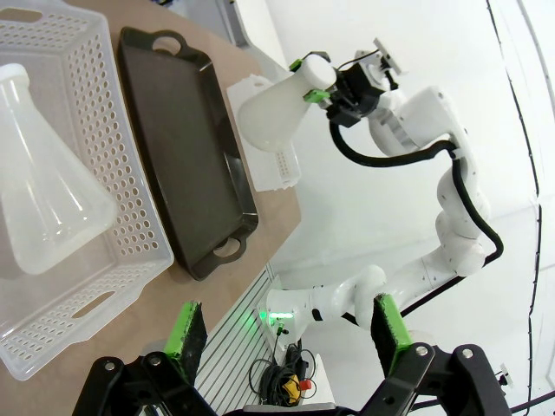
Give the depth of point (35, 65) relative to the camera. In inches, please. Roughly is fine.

10 inches.

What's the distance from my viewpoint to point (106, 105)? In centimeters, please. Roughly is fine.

28 centimeters.

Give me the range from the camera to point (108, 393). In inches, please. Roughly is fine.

3 inches.

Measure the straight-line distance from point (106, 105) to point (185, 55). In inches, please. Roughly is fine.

13 inches.

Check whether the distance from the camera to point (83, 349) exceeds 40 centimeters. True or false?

False.

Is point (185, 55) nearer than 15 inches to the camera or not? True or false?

False.

